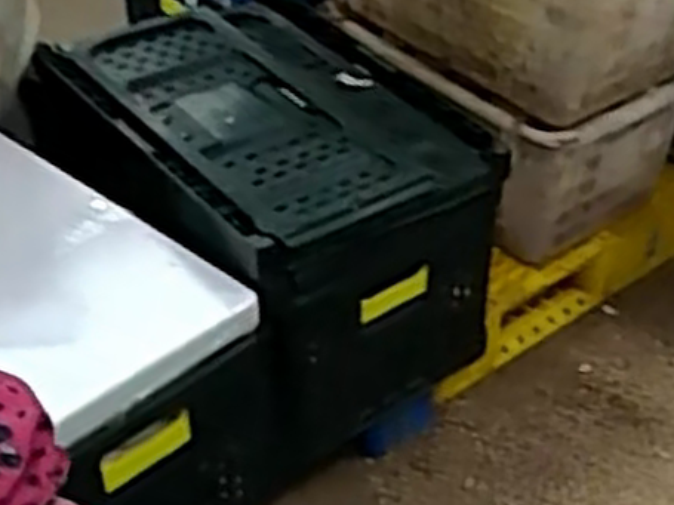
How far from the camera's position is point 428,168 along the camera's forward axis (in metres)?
1.480

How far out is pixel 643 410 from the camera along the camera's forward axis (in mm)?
1890

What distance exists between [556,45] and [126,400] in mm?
782

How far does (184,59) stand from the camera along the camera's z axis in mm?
1718

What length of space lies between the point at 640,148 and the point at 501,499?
0.674 meters

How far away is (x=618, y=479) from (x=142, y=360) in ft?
2.764

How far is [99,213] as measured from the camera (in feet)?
4.940

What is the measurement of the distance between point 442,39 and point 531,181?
266 millimetres

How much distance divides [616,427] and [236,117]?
2.698 feet

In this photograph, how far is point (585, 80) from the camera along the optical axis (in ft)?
5.417

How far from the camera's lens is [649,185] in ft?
6.797

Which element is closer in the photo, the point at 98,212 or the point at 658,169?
the point at 98,212

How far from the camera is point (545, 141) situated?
1747mm

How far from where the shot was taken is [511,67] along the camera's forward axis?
5.696 feet

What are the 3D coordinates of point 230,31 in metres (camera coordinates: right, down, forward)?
(-0.150, -0.325, 1.767)

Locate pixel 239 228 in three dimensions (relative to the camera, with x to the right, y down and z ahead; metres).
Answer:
(-0.112, -0.026, 1.400)

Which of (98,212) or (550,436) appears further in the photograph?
(550,436)

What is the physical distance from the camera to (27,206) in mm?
1560

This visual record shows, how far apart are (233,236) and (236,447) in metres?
0.277

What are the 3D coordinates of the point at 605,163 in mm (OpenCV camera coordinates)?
(457, -153, 1892)
